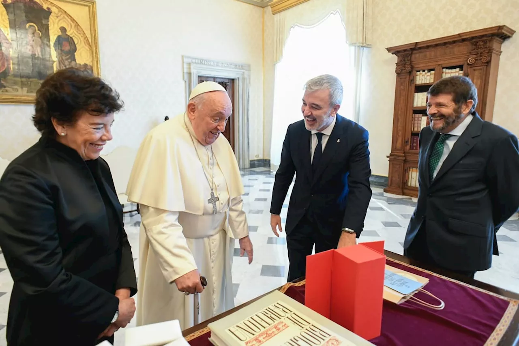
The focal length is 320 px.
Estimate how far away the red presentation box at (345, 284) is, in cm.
98.9
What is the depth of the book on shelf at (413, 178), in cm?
580.5
